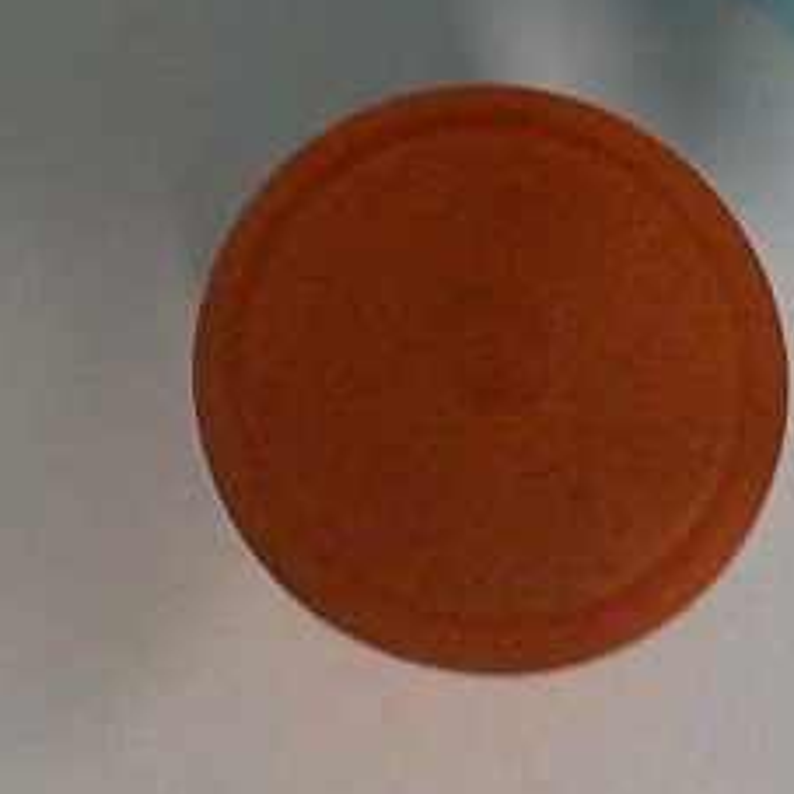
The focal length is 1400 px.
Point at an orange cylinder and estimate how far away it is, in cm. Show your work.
Position in the image: (491, 376)
Endpoints: (278, 169), (701, 592)
Span in the image = √((701 − 278)² + (592 − 169)²) = 598 px
Physical span ≈ 4.6 cm
Distance = focal length × physical span ÷ span in the image = 1400 × 4.6 ÷ 598 = 10.8 cm
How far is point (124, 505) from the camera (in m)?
0.182
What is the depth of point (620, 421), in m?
0.106
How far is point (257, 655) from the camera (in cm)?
17.9
